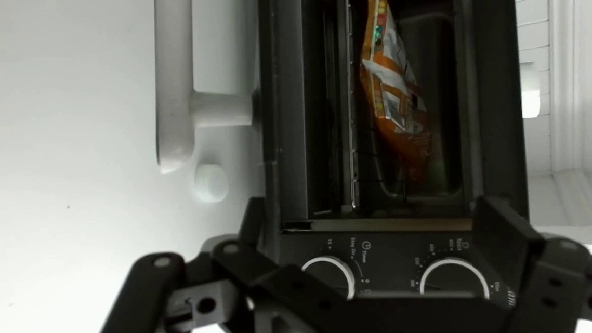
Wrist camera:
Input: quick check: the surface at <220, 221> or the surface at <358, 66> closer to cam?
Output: The surface at <220, 221> is the nearer one.
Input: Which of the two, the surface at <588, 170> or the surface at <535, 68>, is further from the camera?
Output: Farther: the surface at <588, 170>
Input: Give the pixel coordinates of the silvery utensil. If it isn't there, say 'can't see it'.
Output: can't see it
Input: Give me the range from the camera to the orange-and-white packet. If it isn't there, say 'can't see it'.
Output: Close to 31.4 cm.
